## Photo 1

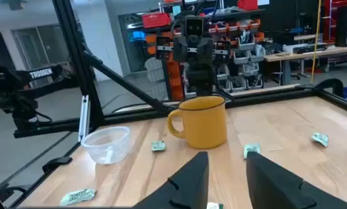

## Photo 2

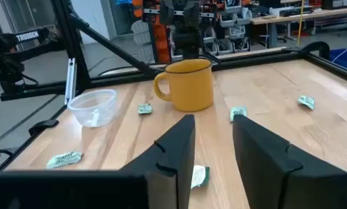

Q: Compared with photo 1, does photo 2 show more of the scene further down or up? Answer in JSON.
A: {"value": "down"}
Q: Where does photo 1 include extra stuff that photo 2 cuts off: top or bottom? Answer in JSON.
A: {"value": "top"}
